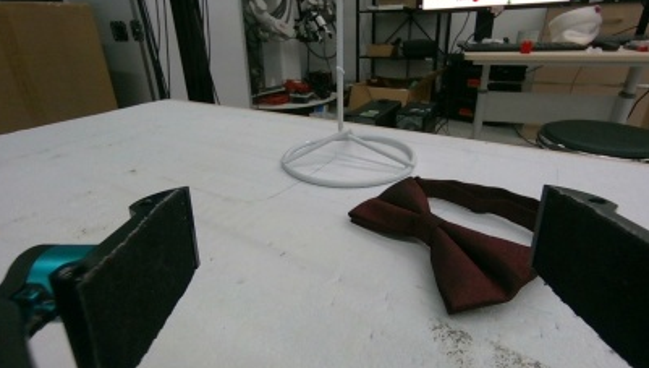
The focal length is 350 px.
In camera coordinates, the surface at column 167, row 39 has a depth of 168 centimeters.
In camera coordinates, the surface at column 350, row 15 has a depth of 319 centimeters.
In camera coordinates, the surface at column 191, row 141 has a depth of 44 centimeters.
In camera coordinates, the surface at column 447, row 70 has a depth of 248 centimeters.
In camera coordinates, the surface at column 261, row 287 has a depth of 19 centimeters.
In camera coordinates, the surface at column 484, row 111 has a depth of 170 centimeters.
